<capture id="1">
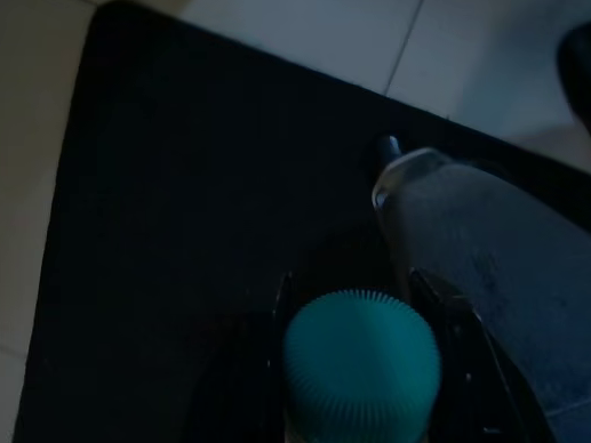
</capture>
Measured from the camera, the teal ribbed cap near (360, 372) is 73 millimetres away.
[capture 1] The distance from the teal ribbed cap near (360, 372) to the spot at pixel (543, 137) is 607 millimetres.
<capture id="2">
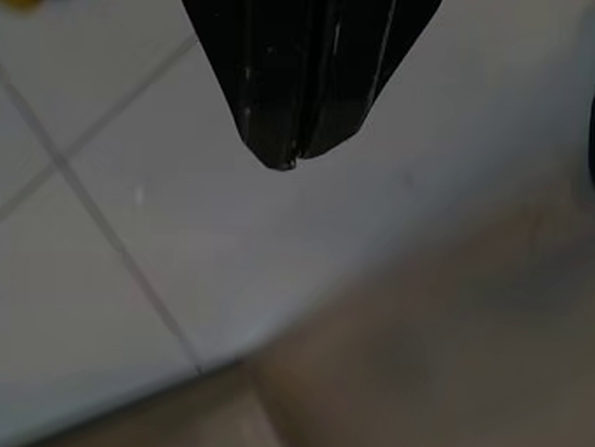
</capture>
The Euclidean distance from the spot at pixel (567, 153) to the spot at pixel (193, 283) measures 385 millimetres.
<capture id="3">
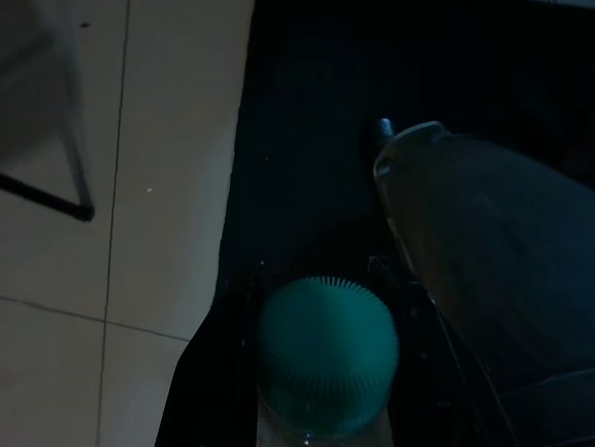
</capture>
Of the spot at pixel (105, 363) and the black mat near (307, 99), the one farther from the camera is the spot at pixel (105, 363).
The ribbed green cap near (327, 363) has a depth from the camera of 68 millimetres.
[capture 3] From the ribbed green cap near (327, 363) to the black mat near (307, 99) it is 569 millimetres.
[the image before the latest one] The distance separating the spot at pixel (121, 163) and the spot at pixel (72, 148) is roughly 65 millimetres.
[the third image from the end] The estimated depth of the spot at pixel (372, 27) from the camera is 578 millimetres.
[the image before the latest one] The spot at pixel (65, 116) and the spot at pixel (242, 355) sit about 332 millimetres from each other.
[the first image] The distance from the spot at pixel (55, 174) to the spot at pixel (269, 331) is 689 millimetres.
